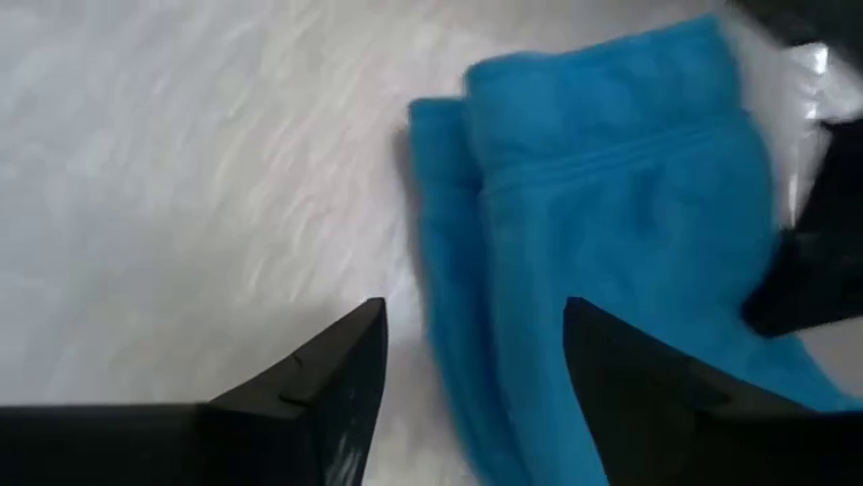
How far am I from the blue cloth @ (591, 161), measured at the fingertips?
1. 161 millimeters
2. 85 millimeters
2
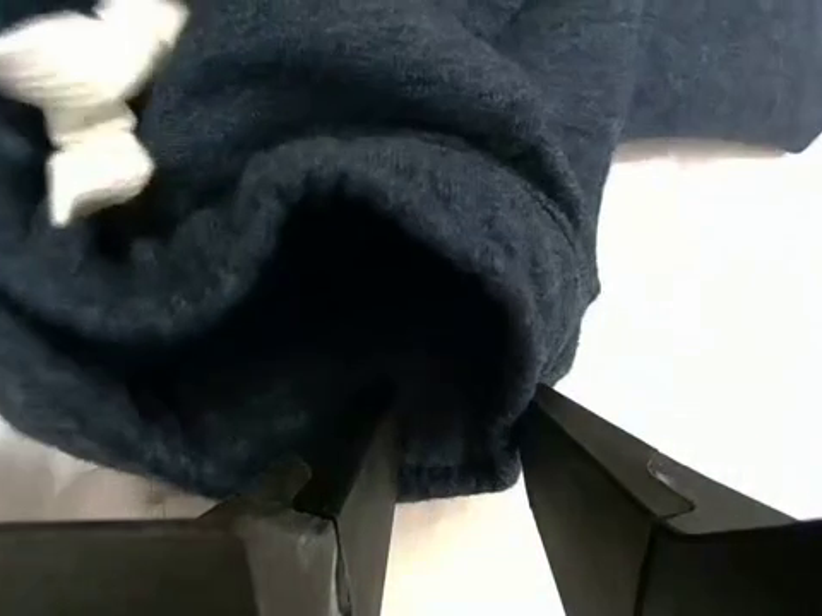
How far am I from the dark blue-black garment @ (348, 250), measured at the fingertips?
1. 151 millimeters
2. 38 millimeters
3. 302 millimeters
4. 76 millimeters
2
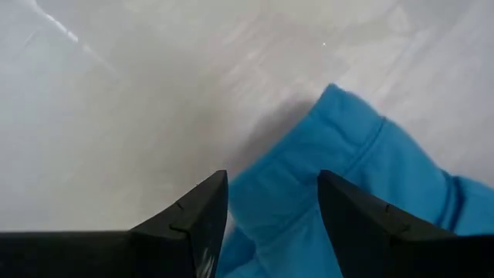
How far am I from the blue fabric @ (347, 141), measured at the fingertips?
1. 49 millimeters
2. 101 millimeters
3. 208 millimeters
1
